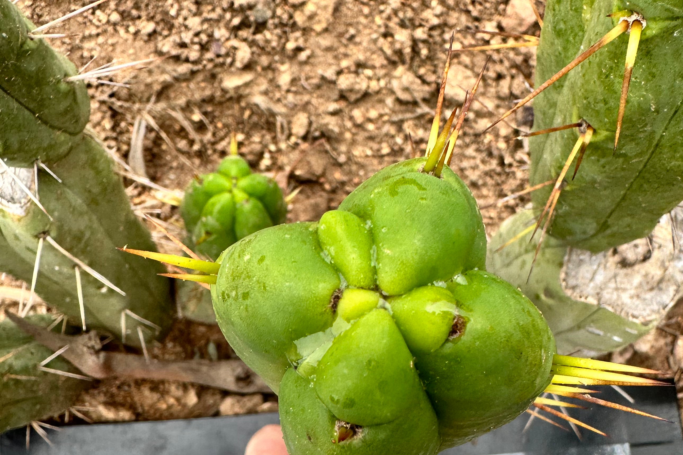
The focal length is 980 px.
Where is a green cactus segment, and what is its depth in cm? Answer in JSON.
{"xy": [381, 332], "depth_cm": 25.6}
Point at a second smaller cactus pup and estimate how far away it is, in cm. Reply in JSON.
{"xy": [230, 205], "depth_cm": 42.8}
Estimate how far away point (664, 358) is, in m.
0.526
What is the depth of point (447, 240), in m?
0.269
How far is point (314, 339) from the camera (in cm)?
26.6
